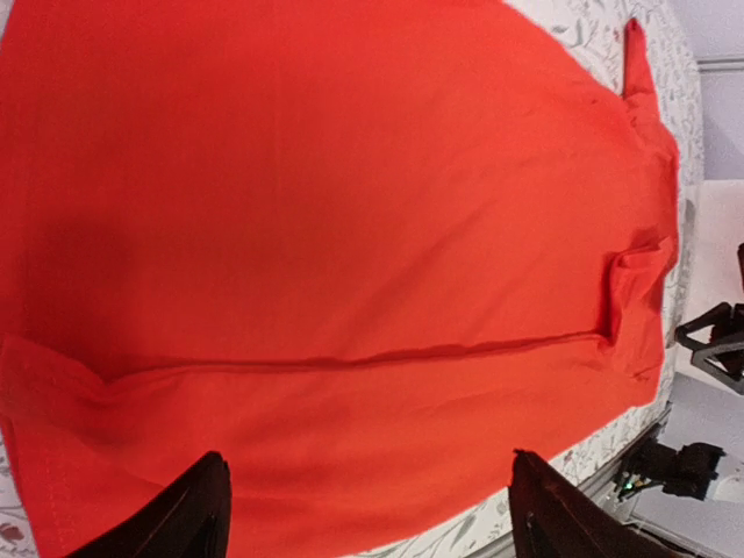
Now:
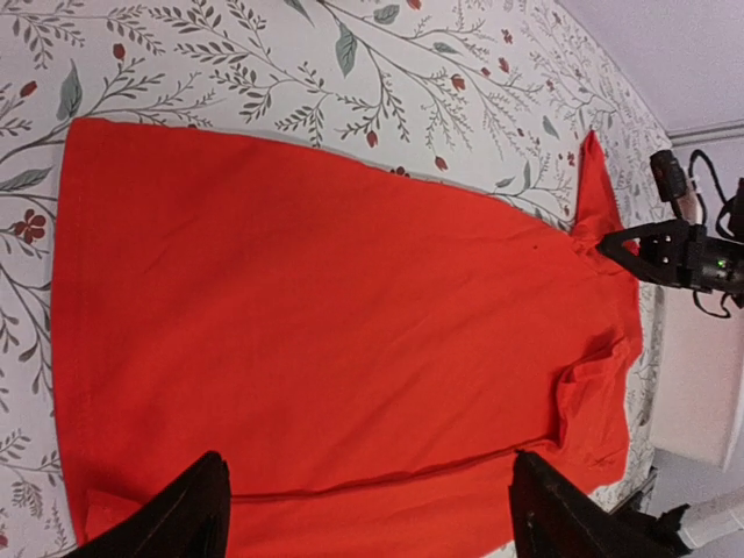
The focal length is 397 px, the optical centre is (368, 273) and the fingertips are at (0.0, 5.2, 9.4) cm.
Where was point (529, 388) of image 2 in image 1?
[585, 267]
